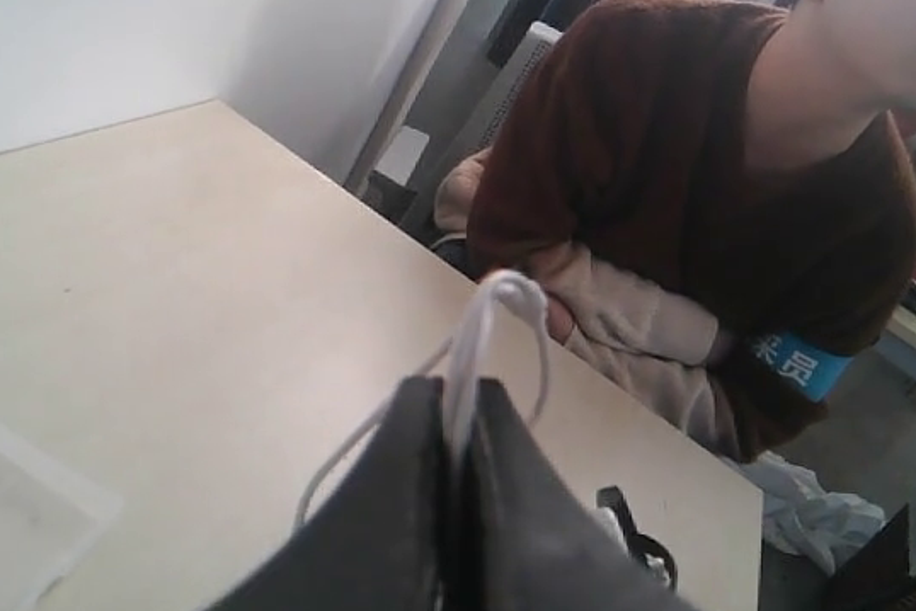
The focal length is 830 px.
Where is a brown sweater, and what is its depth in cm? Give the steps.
Position in the image: (709, 169)
Opposite edges: (677, 293), (757, 7)
Size in the image = sqrt((757 - 677)**2 + (293 - 7)**2) = 297 px
True size ~ 28.6 cm
Distance = focal length * true size / size in the image = 830 * 28.6 / 297 = 79.9 cm
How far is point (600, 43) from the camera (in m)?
0.787
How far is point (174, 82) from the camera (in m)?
0.826
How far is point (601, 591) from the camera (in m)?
0.068
